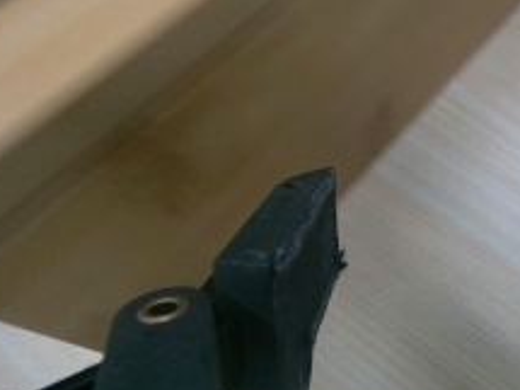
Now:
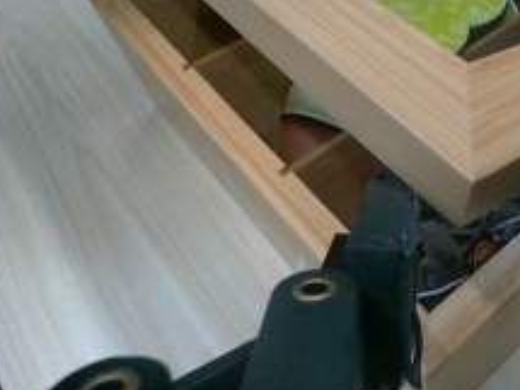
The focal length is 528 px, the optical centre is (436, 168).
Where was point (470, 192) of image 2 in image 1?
moved
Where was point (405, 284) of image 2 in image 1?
on the gripper
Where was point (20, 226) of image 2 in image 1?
out of view
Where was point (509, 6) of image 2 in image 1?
out of view
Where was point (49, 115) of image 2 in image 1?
out of view
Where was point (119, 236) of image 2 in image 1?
out of view
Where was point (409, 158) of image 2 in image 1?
moved
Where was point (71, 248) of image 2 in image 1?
out of view
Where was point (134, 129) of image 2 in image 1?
out of view
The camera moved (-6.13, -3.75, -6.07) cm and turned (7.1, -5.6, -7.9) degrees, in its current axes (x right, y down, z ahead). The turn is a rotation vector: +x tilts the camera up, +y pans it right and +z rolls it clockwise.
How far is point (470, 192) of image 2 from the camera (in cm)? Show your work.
In image 1: it moved, so can't triangulate
Depth ≈ 7.7 cm
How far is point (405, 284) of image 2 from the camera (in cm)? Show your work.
In image 1: it moves with the camera, so can't triangulate
Depth ≈ 7.2 cm
